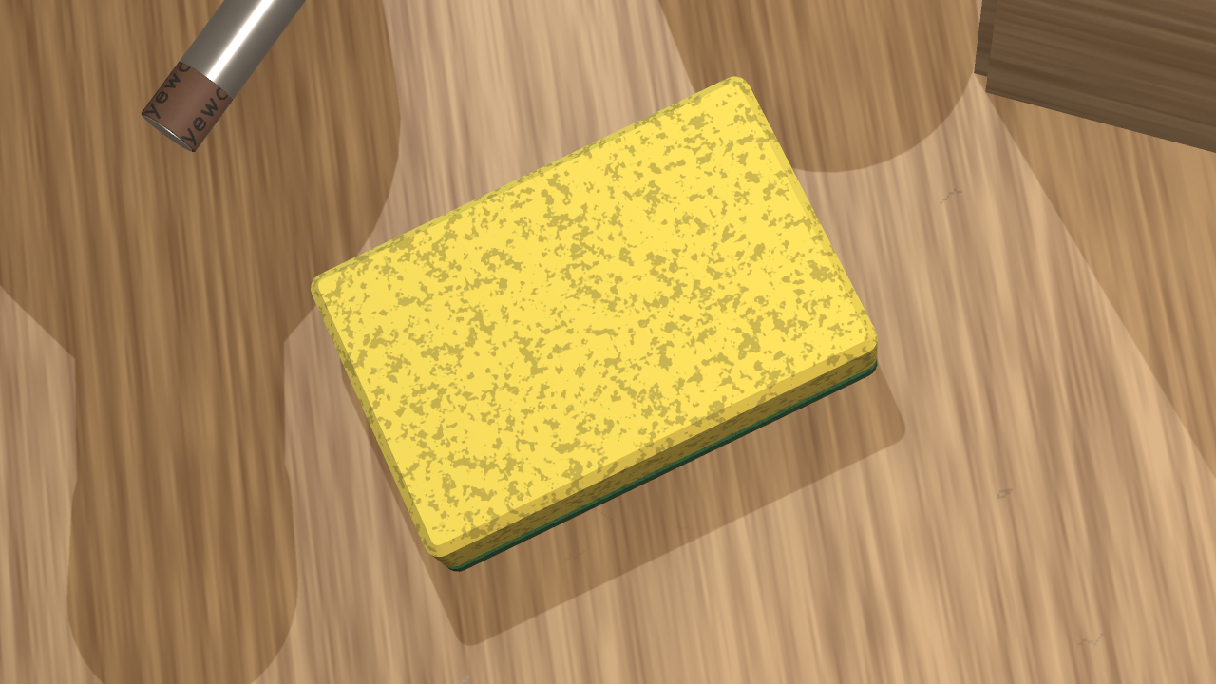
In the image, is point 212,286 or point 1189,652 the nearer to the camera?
point 1189,652

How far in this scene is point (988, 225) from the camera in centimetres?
49.1

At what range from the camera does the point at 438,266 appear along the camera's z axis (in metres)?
0.476

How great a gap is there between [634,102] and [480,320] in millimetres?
66

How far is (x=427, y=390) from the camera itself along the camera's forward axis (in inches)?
18.52

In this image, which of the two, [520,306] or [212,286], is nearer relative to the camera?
[520,306]

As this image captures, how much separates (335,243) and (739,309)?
0.312 ft

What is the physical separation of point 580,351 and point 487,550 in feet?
0.151

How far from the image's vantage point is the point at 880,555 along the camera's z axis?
0.477m

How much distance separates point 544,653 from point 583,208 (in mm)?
92

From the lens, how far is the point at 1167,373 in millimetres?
479

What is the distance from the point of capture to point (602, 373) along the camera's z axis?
0.467 m

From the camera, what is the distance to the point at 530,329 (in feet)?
1.545

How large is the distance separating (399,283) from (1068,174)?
142 millimetres

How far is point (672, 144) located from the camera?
1.564 feet

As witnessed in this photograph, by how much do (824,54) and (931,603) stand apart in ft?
0.396

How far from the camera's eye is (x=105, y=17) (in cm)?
52.5

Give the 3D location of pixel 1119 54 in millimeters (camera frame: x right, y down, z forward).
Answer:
(100, -56, 454)

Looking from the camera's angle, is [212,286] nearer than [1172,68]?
No

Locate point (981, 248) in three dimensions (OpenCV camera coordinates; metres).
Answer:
(0.079, -0.020, 0.490)

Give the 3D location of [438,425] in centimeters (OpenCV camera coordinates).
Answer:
(-3.4, 1.7, 46.8)
